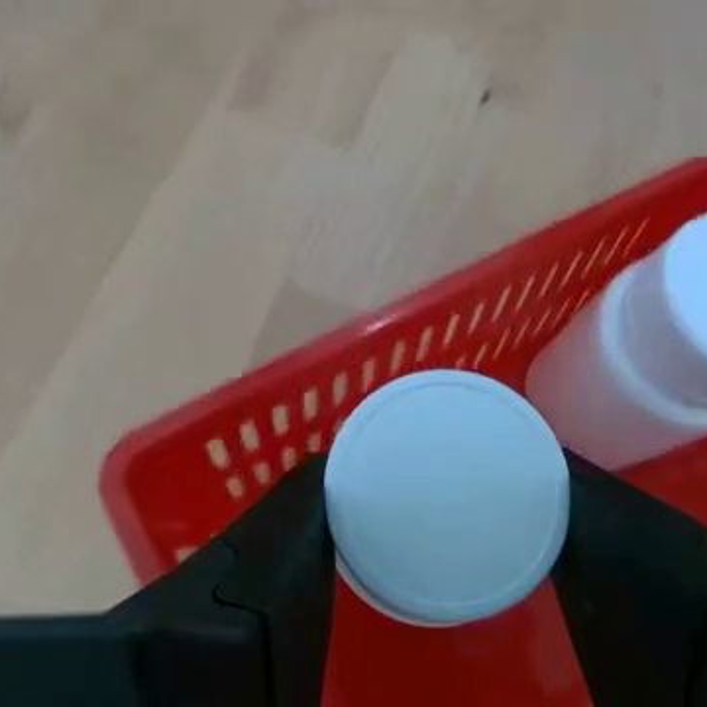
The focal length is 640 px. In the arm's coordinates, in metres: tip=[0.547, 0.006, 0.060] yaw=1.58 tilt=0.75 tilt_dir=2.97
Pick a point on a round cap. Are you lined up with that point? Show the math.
Round cap: at (448, 488)
Going straight down, the gripper lands at: (431, 470)
Error right in the picture ≈ -0.002 m
Error up in the picture ≈ -0.007 m
Picture right, in the arm's axes = (cos(yaw), sin(yaw)) = (cos(1.58), sin(1.58)) = (-0.009, 1.000)
Picture up, in the arm's axes = (-sin(yaw), cos(yaw)) = (-1.000, -0.009)
Move = error right × picture right + error up × picture up = -0.002 × (-0.009, 1.000) + (-0.007) × (-1.000, -0.009) = (0.007, -0.002) m
Goal = tip + move = (0.547, 0.006) + (0.007, -0.002) = (0.554, 0.004) m
Distance to move = √(0.007² + (-0.002)²) = 0.007 m
Lined up (within 0.02 m)? 0.007 < 0.02, so yes
